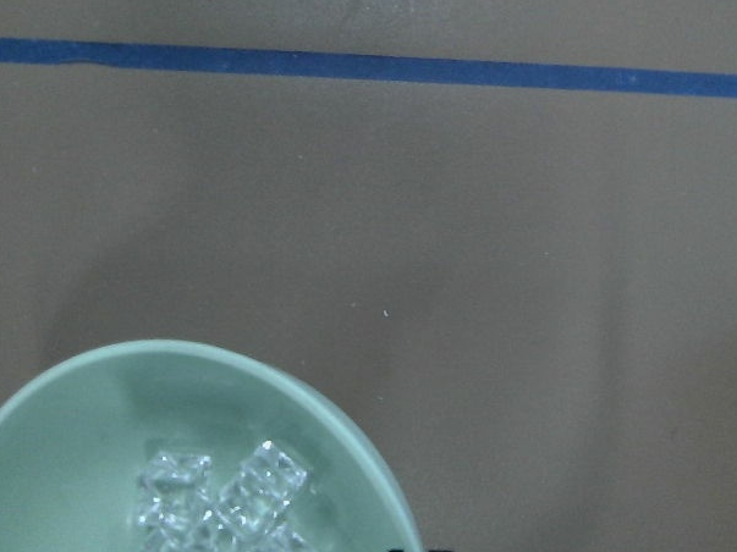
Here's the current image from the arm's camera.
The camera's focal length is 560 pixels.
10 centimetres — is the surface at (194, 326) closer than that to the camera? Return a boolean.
false
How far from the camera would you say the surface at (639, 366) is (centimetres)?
Roughly 24.4 centimetres.
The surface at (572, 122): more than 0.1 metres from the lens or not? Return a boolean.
true
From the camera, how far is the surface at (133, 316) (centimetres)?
The camera is 23.2 centimetres from the surface at (133, 316).
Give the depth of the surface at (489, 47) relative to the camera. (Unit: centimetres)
The depth is 23.7 centimetres.
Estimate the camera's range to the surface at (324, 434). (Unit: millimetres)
I'd estimate 211 millimetres.
